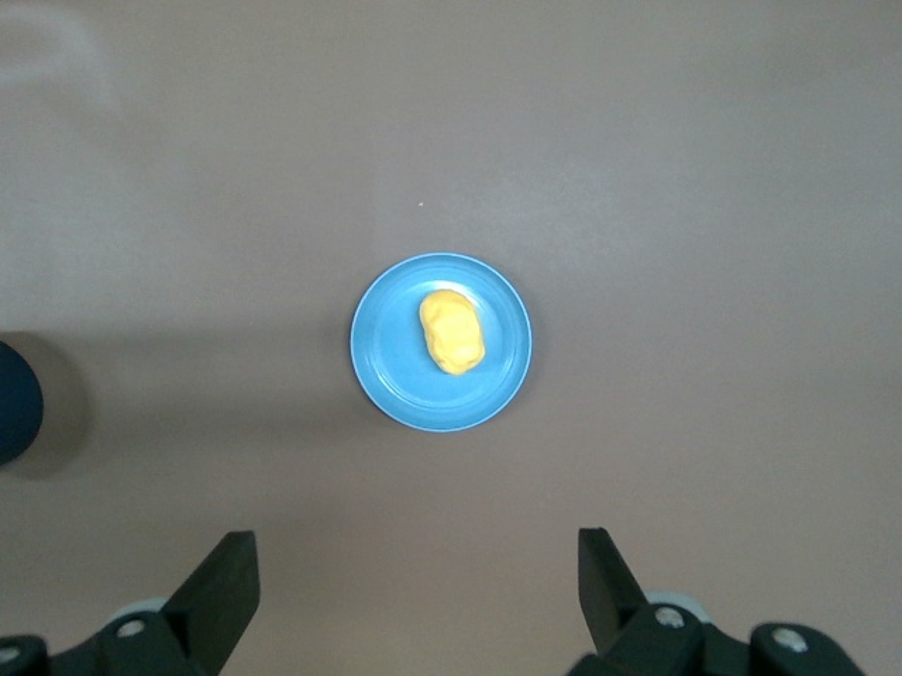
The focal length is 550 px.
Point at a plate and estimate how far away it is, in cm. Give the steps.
Location: (396, 369)
Endpoints: (351, 342), (530, 342)
Size in the image = 530 - 351 = 179 px
Actual size ≈ 19.7 cm
Depth = focal length * actual size / size in the image = 550 * 19.7 / 179 = 60.5 cm
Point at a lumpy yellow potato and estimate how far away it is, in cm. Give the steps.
Location: (448, 317)
Endpoints: (442, 291), (463, 372)
Size in the image = sqrt((463 - 442)^2 + (372 - 291)^2) = 84 px
Actual size ≈ 8.9 cm
Depth = focal length * actual size / size in the image = 550 * 8.9 / 84 = 58.3 cm
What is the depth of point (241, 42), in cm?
57.8
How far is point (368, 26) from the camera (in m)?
0.578
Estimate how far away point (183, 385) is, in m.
0.623
